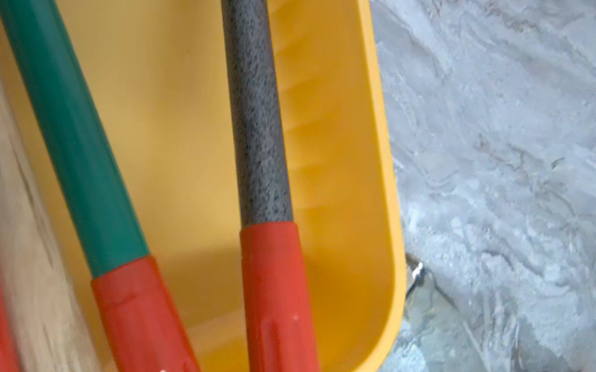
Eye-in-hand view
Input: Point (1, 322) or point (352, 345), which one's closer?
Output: point (1, 322)
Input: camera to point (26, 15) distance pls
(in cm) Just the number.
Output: 14.5
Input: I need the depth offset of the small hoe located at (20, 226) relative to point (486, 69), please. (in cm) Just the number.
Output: -27.8
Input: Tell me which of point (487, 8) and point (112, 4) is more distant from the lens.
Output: point (487, 8)
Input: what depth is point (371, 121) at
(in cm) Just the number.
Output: 23.0
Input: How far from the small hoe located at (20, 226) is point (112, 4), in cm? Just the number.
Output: 13.4
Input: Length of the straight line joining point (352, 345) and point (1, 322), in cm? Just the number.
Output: 15.5
